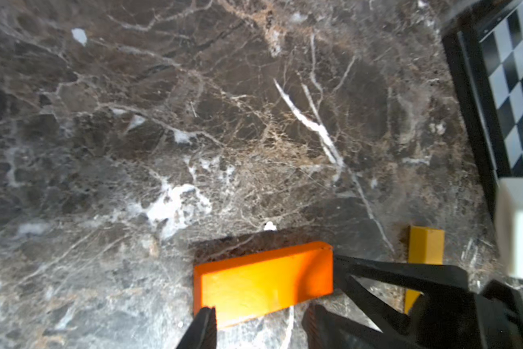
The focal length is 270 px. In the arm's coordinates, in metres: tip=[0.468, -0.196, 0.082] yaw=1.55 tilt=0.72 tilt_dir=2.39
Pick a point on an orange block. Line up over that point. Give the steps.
Orange block: at (252, 285)
Going straight down, the gripper lands at: (210, 274)
Offset right in the image ≈ 0.024 m
Offset up in the image ≈ -0.009 m
Image right, in the arm's axes = (cos(yaw), sin(yaw)) = (cos(1.55), sin(1.55)) = (0.021, 1.000)
Image up, in the arm's axes = (-sin(yaw), cos(yaw)) = (-1.000, 0.021)
Move = offset right * image right + offset up * image up = 0.024 * (0.021, 1.000) + (-0.009) * (-1.000, 0.021) = (0.010, 0.024) m
New position = tip + move = (0.468, -0.196) + (0.010, 0.024) = (0.478, -0.172) m
Length of the move = sqrt(0.010^2 + 0.024^2) = 0.026 m
Lined up to begin with (within 0.02 m)? 0.026 >= 0.02, so no
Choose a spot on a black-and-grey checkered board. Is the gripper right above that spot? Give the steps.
Black-and-grey checkered board: at (509, 44)
Going straight down, the gripper lands at: (210, 274)
Offset right in the image ≈ 0.311 m
Offset up in the image ≈ 0.169 m
Image right, in the arm's axes = (cos(yaw), sin(yaw)) = (cos(1.55), sin(1.55)) = (0.021, 1.000)
Image up, in the arm's axes = (-sin(yaw), cos(yaw)) = (-1.000, 0.021)
Move = offset right * image right + offset up * image up = 0.311 * (0.021, 1.000) + 0.169 * (-1.000, 0.021) = (-0.162, 0.315) m
New position = tip + move = (0.468, -0.196) + (-0.162, 0.315) = (0.306, 0.119) m
Length of the move = sqrt((-0.162)^2 + 0.315^2) = 0.354 m
Lined up (within 0.02 m)? 0.354 >= 0.02, so no
